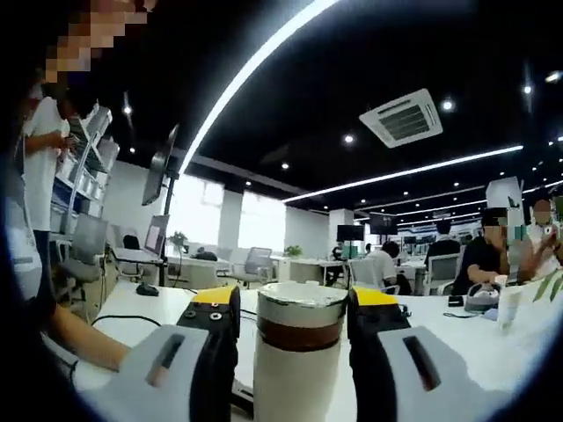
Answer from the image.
Seen from the camera, the spot at pixel (238, 232) lies at a depth of 4.87 m.
From the camera's viewpoint, the closer of the spot at pixel (204, 151) and the spot at pixel (264, 131) is the spot at pixel (264, 131).
Measured point to point, the spot at pixel (402, 276) and the spot at pixel (256, 135) are 3.22 m apart.
